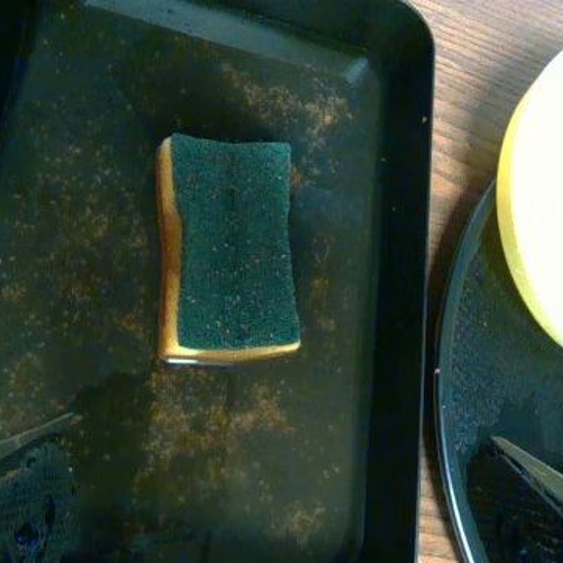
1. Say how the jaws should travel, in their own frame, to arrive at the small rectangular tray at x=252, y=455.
left: 0.3 inches, down: 3.5 inches and forward: 3.5 inches
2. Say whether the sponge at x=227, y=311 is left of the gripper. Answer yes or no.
yes
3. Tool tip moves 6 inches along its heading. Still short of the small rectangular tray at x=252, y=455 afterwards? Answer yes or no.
no
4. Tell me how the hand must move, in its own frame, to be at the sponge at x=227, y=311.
left: 0.7 inches, down: 1.0 inches and forward: 4.0 inches
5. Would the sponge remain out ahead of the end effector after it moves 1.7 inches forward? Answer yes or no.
yes
